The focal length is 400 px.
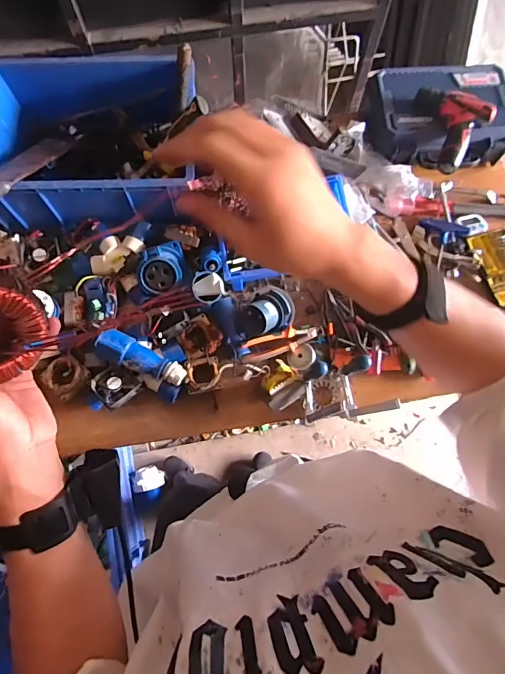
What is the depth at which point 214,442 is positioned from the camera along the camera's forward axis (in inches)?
62.44

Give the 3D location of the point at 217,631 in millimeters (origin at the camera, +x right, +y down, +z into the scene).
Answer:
(-24, 201, 274)

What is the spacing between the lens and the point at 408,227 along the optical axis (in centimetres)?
100.0

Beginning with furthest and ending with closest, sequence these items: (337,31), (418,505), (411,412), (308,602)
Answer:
(411,412) → (337,31) → (418,505) → (308,602)

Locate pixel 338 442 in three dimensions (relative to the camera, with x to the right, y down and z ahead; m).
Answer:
(0.341, 0.418, 1.586)

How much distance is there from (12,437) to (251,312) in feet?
1.990

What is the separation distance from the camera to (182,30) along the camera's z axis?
3.189 feet

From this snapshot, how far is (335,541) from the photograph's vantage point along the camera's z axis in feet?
1.087

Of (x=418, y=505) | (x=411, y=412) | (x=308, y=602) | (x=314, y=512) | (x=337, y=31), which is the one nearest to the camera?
(x=308, y=602)

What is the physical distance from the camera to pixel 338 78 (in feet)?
4.771

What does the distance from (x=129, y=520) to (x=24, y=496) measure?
46.17 inches

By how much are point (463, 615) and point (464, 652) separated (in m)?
0.024

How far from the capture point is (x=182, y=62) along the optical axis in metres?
0.826

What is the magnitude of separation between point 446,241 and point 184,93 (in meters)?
0.716

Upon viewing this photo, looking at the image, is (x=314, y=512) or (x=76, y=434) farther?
(x=76, y=434)

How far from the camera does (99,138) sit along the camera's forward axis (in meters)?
0.983

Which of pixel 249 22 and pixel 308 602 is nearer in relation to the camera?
pixel 308 602

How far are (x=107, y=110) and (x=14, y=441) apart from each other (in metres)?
1.029

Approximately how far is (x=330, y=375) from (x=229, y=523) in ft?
1.742

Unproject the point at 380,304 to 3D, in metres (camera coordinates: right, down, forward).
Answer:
(0.101, -0.025, 0.316)

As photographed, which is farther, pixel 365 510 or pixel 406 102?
pixel 406 102

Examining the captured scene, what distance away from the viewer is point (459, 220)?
3.482 ft

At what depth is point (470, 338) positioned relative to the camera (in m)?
0.330
